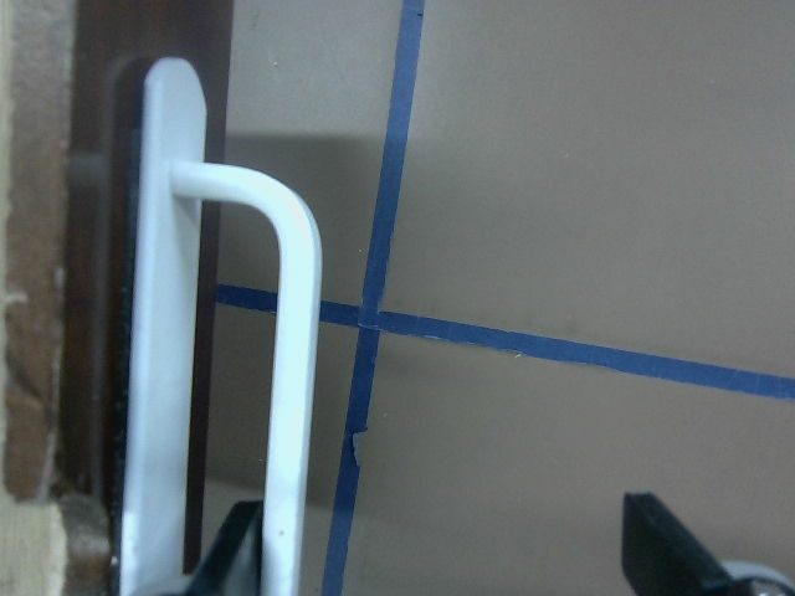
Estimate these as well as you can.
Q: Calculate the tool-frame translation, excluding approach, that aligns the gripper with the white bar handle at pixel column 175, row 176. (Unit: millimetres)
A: 62 left, then 89 up
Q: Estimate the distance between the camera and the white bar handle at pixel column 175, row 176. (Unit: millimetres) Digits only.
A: 127
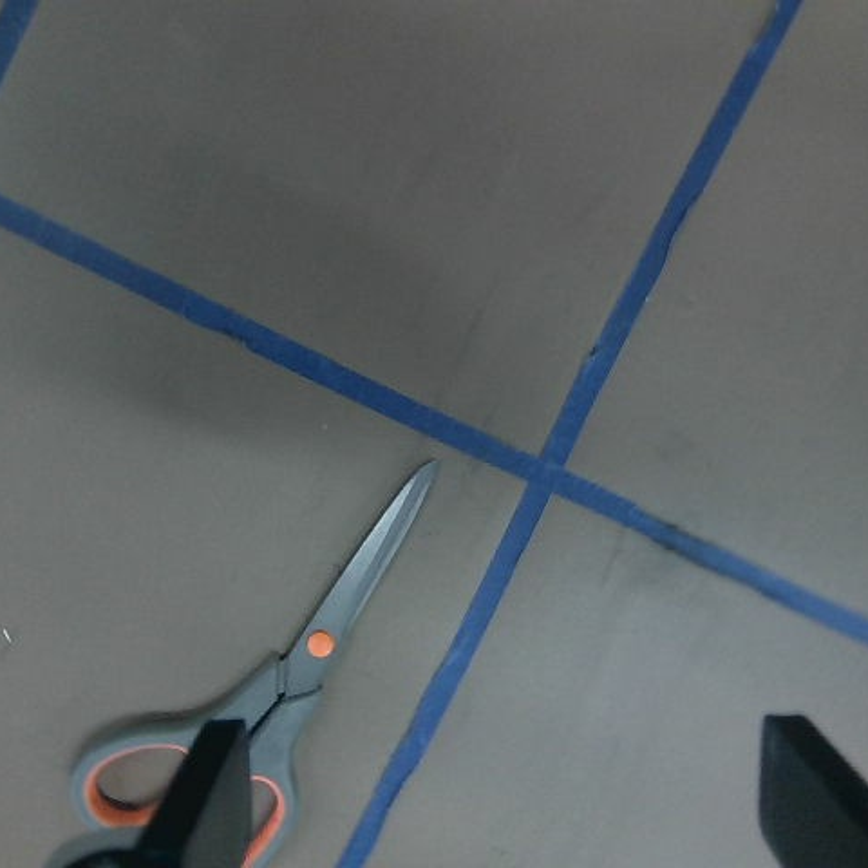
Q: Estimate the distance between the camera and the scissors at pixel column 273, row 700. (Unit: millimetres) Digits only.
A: 320
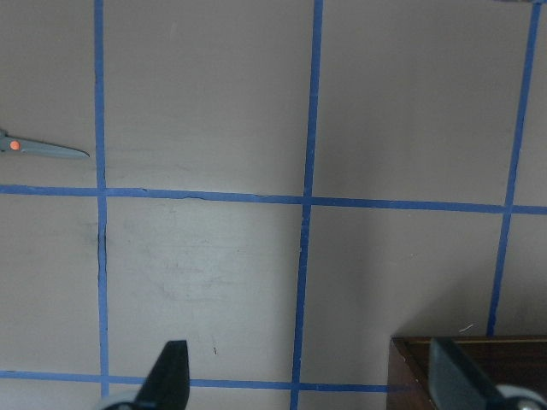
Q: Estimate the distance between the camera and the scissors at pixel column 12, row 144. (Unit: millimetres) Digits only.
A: 448
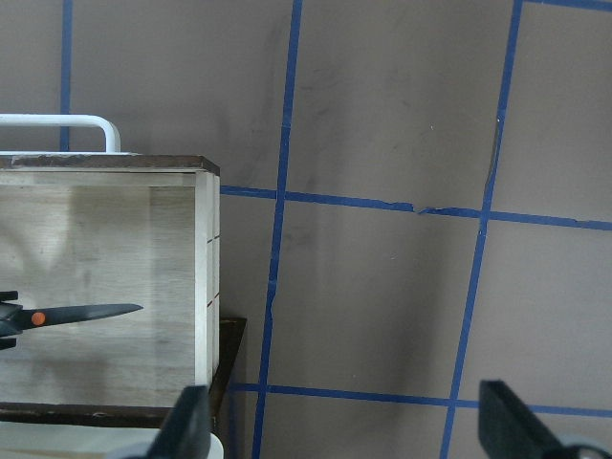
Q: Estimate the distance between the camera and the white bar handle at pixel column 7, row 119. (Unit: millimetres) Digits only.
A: 355
